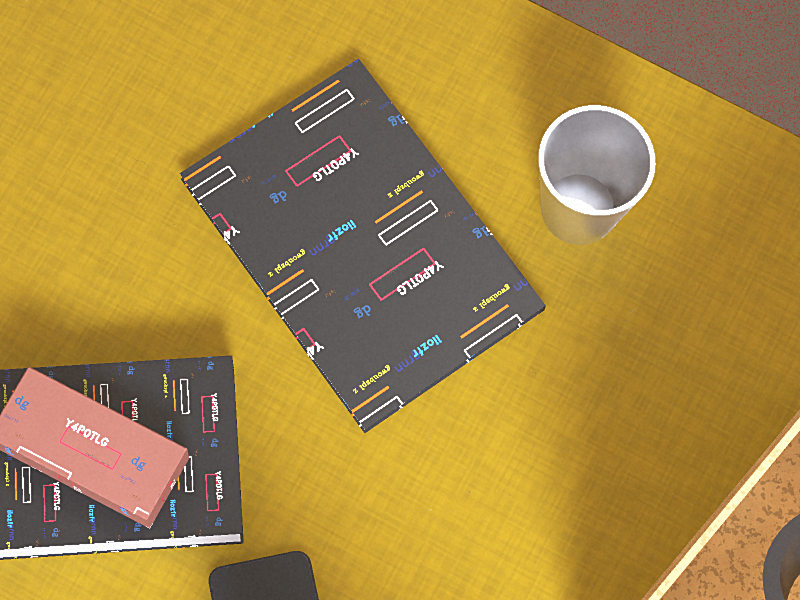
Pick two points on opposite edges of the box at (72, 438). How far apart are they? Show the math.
Real size ~ 11.9 cm
Opposite edges: (6, 404), (170, 489)
Size in the image = sqrt((170 - 6)**2 + (489 - 404)**2) = 185 px
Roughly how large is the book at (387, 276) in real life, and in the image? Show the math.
Real size ~ 22.2 cm
Opposite edges: (271, 115), (456, 370)
Size in the image = sqrt((456 - 271)**2 + (370 - 115)**2) = 315 px
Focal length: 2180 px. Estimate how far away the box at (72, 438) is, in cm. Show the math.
Distance from the camera = focal length * real size / size in the image = 2180 * 11.9 / 185 = 140.2 cm
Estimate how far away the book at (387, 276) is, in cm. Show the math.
Distance from the camera = focal length * real size / size in the image = 2180 * 22.2 / 315 = 153.6 cm
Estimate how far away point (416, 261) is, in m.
1.487
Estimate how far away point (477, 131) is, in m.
1.529
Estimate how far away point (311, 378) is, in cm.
147.2
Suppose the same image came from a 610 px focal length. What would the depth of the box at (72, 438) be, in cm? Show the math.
Distance from the camera = focal length * real size / size in the image = 610 * 11.9 / 185 = 39.2 cm
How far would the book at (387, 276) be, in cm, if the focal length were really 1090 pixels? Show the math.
Distance from the camera = focal length * real size / size in the image = 1090 * 22.2 / 315 = 76.8 cm
